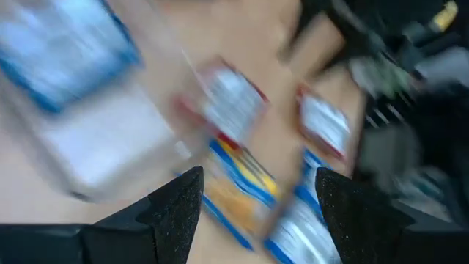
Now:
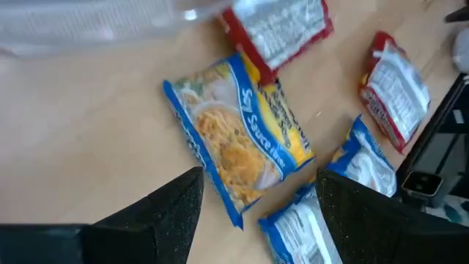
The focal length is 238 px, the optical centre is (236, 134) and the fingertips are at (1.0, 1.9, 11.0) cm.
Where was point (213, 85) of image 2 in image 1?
[207, 165]
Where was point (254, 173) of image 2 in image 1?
[247, 210]
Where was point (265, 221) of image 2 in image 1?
[266, 241]
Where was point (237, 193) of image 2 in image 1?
[242, 227]
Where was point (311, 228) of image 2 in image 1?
[299, 237]
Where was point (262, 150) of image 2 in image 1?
[249, 194]
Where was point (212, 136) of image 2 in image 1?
[215, 196]
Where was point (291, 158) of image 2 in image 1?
[269, 193]
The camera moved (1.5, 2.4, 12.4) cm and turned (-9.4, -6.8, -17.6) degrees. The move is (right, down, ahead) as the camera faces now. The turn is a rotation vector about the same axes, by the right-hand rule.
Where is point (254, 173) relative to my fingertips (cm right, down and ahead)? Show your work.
In image 1: (247, 210)
Lens distortion: small
With the camera's turn undone = (247, 210) rotated by (9.4, 6.8, 17.6) degrees = (257, 174)
Parallax in x = 257 − 254 = 3 px, too small to triangulate
Depth ≈ 21.7 cm
Right of the camera = (x − centre x) × depth / focal length = (254 − 236) × 21.7 / 238 = 1.6 cm
Down from the camera = (y − centre y) × depth / focal length = (173 − 134) × 21.7 / 238 = 3.6 cm
Offset = (right, down, depth) − fingertips = (1.6, 3.6, 21.7) − (1.0, 1.9, 11.0) = (0.6, 1.7, 10.7) cm
If I closed now, would that point be between the fingertips? no
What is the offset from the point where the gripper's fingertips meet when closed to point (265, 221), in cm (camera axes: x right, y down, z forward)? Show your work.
In image 1: (266, 241)
Lens distortion: small, but the shift is too small to rely on once the turn is undone
Depth ≈ 25.7 cm
Right of the camera = (x − centre x) × depth / focal length = (265 − 236) × 25.7 / 238 = 3.1 cm
Down from the camera = (y − centre y) × depth / focal length = (221 − 134) × 25.7 / 238 = 9.4 cm
Offset = (right, down, depth) − fingertips = (3.1, 9.4, 25.7) − (1.0, 1.9, 11.0) = (2.1, 7.5, 14.7) cm
If I closed now, would that point be between the fingertips? no
